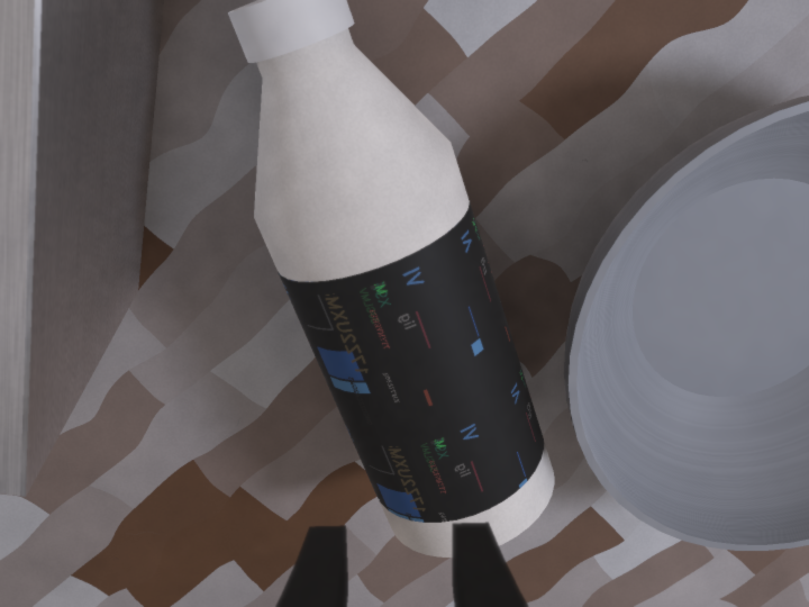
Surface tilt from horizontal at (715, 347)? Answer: 0 degrees
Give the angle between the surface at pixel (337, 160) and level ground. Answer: 27 degrees
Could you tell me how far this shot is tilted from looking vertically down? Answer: 25 degrees
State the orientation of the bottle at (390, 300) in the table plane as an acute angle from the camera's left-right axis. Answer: 71 degrees
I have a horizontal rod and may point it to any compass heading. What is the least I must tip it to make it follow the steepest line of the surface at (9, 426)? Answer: 0 degrees
